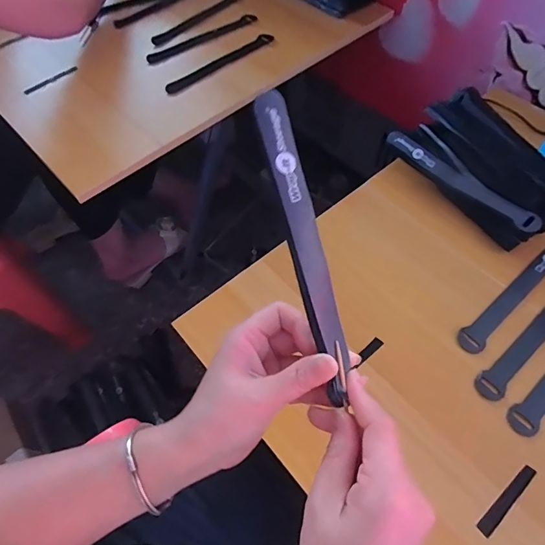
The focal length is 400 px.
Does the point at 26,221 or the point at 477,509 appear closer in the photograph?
the point at 477,509

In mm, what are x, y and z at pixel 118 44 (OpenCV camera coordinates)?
(-266, -395, 698)

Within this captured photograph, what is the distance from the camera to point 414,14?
0.73m

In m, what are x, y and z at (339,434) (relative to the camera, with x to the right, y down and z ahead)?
(0.040, 0.097, 0.242)

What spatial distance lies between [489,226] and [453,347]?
163mm

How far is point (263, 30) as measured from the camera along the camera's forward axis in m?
0.69

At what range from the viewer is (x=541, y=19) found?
0.59 meters

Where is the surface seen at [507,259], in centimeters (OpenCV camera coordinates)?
(27.2, -1.5, 46.7)

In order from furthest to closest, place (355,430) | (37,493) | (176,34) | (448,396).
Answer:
(176,34), (448,396), (37,493), (355,430)

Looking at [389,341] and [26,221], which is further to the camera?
[26,221]

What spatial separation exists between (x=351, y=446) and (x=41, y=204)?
1117 mm

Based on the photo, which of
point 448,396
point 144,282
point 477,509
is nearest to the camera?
point 477,509

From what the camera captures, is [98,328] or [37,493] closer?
[37,493]

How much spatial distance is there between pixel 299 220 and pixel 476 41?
0.65 m

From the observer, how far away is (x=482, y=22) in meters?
0.66

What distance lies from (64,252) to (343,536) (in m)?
1.09

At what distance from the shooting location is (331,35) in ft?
2.27

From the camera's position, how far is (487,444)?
35.8 centimetres

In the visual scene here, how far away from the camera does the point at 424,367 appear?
397 millimetres

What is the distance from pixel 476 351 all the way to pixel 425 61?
2.014 ft

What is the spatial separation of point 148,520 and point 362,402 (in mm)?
253

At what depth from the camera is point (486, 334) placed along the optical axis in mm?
413

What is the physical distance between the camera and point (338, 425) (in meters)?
0.25
